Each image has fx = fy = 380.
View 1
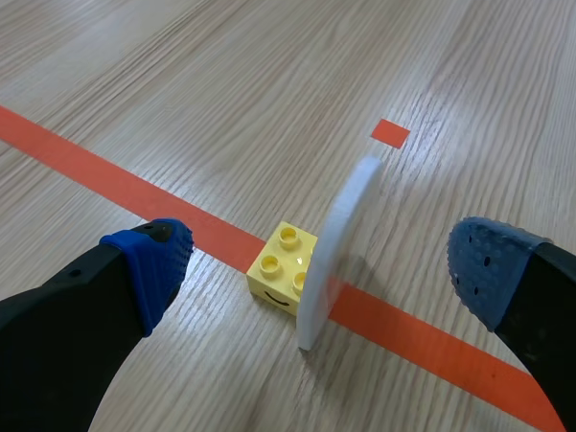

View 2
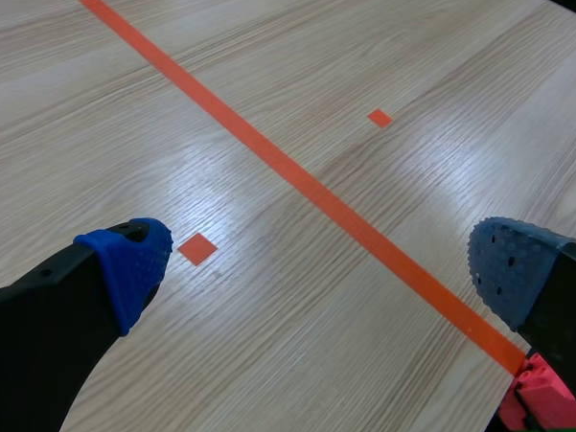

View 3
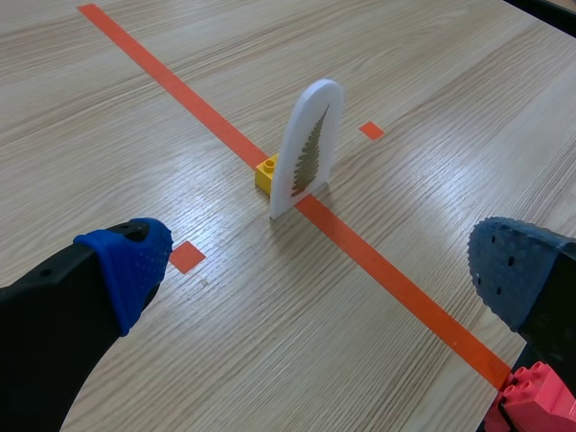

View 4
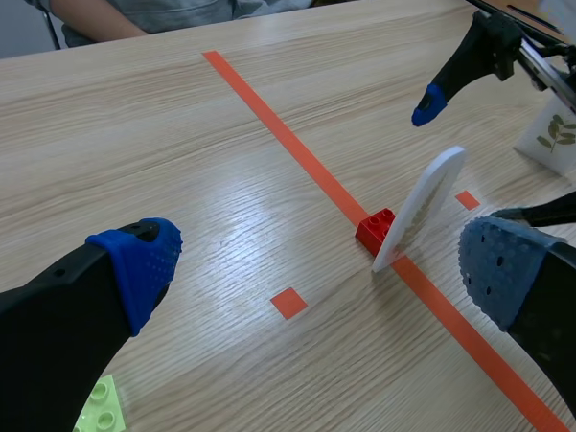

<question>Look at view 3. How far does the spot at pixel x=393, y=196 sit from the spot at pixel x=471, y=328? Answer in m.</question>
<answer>Roughly 0.120m.</answer>
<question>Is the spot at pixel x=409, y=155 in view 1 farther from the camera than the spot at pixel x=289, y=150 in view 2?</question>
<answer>No.</answer>
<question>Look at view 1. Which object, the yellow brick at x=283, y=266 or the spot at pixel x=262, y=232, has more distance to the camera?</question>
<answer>The spot at pixel x=262, y=232.</answer>
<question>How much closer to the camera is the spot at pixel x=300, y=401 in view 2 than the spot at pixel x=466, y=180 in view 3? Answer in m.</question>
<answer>0.128m.</answer>
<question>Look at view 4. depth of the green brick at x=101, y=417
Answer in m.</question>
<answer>Roughly 0.209m.</answer>
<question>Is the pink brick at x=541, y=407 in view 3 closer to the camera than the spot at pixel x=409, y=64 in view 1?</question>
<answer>Yes.</answer>
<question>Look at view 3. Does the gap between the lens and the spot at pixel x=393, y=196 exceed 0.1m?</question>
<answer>Yes.</answer>
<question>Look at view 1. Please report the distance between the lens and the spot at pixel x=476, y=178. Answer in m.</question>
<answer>Roughly 0.214m.</answer>
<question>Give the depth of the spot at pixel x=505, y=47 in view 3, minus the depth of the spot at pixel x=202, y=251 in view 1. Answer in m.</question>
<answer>0.307m.</answer>
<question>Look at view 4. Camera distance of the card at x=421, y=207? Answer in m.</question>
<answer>Roughly 0.272m.</answer>
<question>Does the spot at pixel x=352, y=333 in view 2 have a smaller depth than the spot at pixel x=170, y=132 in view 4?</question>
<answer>Yes.</answer>
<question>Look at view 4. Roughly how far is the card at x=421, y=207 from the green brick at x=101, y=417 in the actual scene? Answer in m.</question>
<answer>Roughly 0.243m.</answer>
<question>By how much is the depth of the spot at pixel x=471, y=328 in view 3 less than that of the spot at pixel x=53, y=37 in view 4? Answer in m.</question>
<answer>0.525m.</answer>
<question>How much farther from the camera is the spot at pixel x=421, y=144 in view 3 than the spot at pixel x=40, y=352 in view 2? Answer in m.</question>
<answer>0.294m.</answer>
